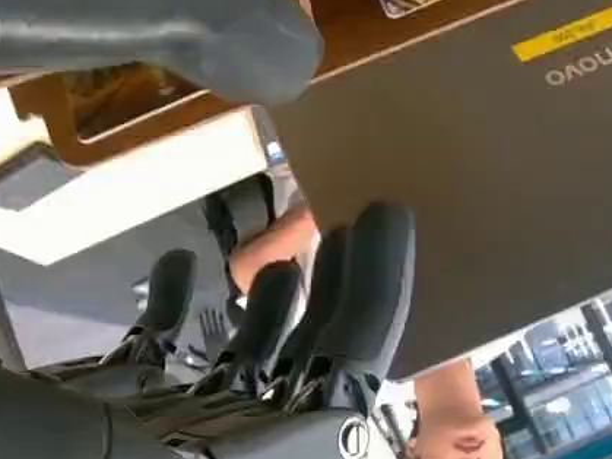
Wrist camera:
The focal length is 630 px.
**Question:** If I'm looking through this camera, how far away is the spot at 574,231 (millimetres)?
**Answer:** 315

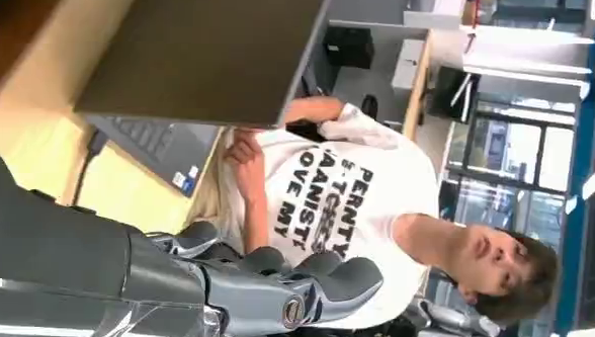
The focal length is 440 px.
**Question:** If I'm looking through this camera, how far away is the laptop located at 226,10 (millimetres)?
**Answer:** 371

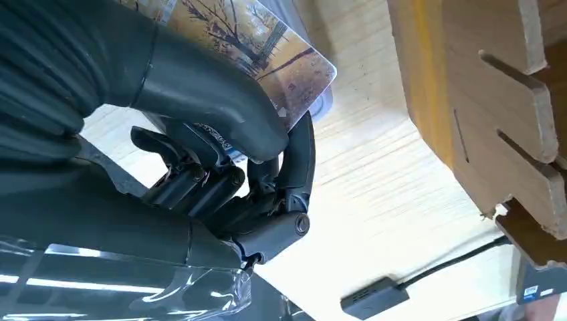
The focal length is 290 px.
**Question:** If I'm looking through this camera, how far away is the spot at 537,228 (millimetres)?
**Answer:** 113

